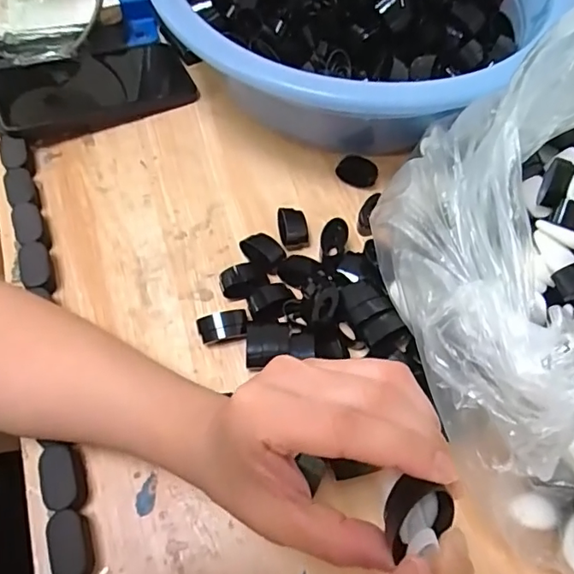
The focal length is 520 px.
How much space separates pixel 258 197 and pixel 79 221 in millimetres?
143

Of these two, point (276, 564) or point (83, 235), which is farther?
point (83, 235)

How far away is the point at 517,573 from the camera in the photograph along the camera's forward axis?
11.81 inches

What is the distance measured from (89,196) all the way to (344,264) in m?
0.217

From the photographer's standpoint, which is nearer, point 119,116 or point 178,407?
point 178,407

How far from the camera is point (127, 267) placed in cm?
40.4

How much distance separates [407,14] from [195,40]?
194 millimetres

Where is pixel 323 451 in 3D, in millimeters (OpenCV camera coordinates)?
(14, 60, 190)

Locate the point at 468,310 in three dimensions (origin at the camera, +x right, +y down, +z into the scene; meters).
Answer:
(0.081, 0.010, 0.228)

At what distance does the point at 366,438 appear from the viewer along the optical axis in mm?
187

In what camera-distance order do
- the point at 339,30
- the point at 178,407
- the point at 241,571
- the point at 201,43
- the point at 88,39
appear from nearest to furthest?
the point at 178,407, the point at 241,571, the point at 201,43, the point at 339,30, the point at 88,39

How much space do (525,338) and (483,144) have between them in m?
0.121

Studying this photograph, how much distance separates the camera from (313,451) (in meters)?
0.192

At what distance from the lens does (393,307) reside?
345mm

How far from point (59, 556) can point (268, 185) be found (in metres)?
0.298

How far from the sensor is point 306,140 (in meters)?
0.463

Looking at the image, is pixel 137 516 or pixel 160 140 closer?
pixel 137 516

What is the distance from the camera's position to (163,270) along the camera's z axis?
40.2 cm

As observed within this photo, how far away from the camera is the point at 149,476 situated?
1.079ft

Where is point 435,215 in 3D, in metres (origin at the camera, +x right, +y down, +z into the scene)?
(0.080, -0.038, 0.278)

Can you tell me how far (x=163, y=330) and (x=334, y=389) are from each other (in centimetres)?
20.2

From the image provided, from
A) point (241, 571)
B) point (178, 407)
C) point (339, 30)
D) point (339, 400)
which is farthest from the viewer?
point (339, 30)

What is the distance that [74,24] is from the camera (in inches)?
19.04
